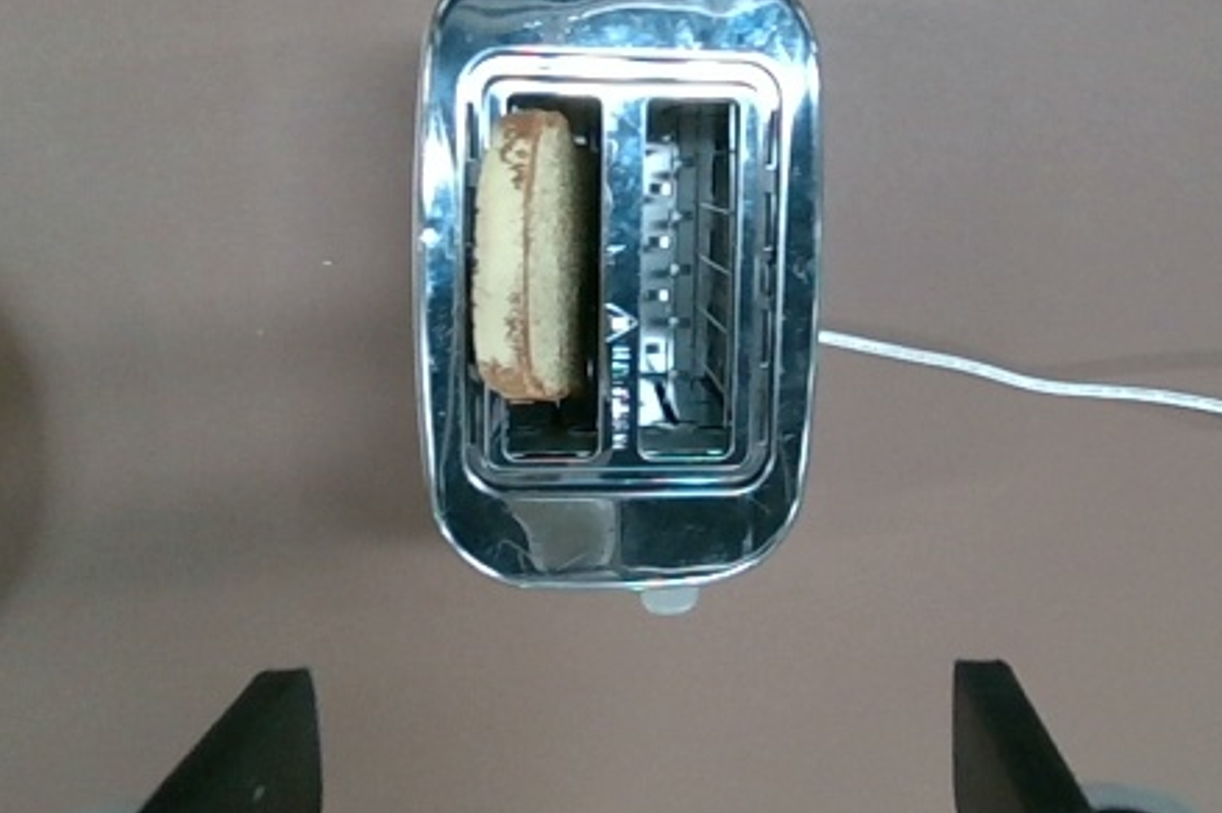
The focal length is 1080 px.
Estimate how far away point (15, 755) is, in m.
0.579
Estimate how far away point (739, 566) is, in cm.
43.0
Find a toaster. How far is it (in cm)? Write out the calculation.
Location: (622, 37)
Opposite edges: (413, 272), (819, 272)
Span in pixels = 819 - 413 = 406 px
True span ~ 15.5 cm
Depth = focal length * true span / span in pixels = 1080 * 15.5 / 406 = 41.2 cm
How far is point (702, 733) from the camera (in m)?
0.628
